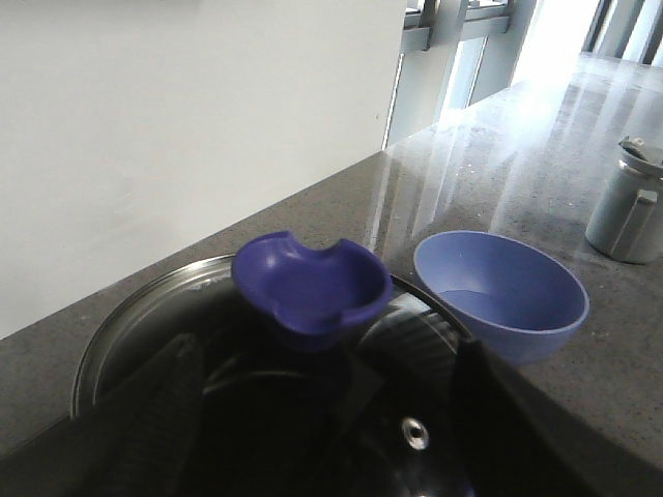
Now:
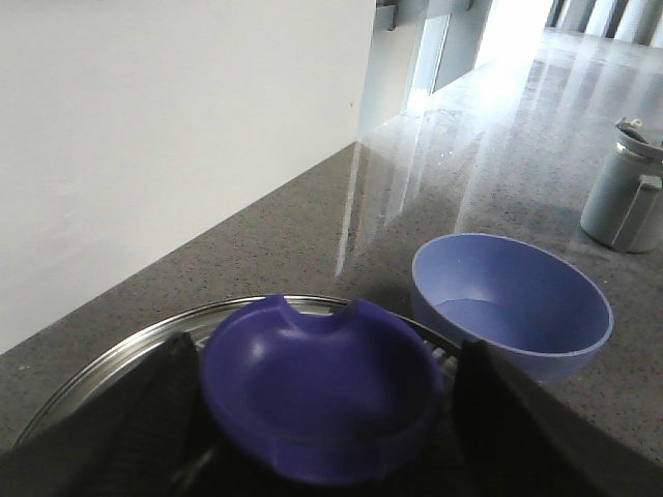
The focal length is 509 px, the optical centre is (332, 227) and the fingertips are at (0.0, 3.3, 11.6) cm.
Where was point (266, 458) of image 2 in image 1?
[270, 309]
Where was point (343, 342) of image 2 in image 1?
[330, 265]
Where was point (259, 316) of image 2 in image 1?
[273, 242]
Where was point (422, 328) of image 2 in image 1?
[407, 284]
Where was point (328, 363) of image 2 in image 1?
[318, 277]
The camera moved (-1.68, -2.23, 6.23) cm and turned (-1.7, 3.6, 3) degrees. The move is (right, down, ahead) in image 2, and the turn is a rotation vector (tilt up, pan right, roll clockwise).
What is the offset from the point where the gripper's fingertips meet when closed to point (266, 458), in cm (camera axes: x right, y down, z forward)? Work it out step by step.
Same point in image 1: (270, 309)
Lens distortion: small
Corrected for the turn = (270, 309) rotated by (1.7, -3.6, -3) degrees = (242, 298)
Disparity in y = 298 - 458 = -160 px
Pixels from centre = 298 - 227 = 71 px
Depth = (focal length × move down - pixels from centre × move ahead) / disparity = (509 × (-2.23) - 71 × 6.23) / (-160) = (-1135.07 - 442.33) / (-160) = -1577.4 / (-160) = 9.9 cm
Right of the camera = (x - centre x) × depth / focal length = (266 - 332) × 9.9 / 509 = -1.3 cm
Down from the camera = (y - centre y) × depth / focal length = (458 - 227) × 9.9 / 509 = 4.5 cm
Offset = (right, down, depth) - fingertips = (-1.3, 4.5, 9.9) - (0.0, 3.3, 11.6) = (-1.3, 1.2, -1.7) cm
Between the fingers? yes
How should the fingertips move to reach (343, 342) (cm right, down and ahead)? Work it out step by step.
Same point in image 1: (330, 265)
Lens distortion: small
Corrected for the turn = (330, 265) rotated by (1.7, -3.6, -3) degrees = (300, 251)
Disparity in y = 251 - 342 = -91 px
Pixels from centre = 251 - 227 = 24 px
Depth = (focal length × move down - pixels from centre × move ahead) / disparity = (509 × (-2.23) - 24 × 6.23) / (-91) = (-1135.07 - 149.52) / (-91) = -1284.59 / (-91) = 14.1 cm
Right of the camera = (x - centre x) × depth / focal length = (343 - 332) × 14.1 / 509 = 0.3 cm
Down from the camera = (y - centre y) × depth / focal length = (342 - 227) × 14.1 / 509 = 3.2 cm
Offset = (right, down, depth) - fingertips = (0.3, 3.2, 14.1) - (0.0, 3.3, 11.6) = (0.3, -0.1, 2.5) cm
Between the fingers? no
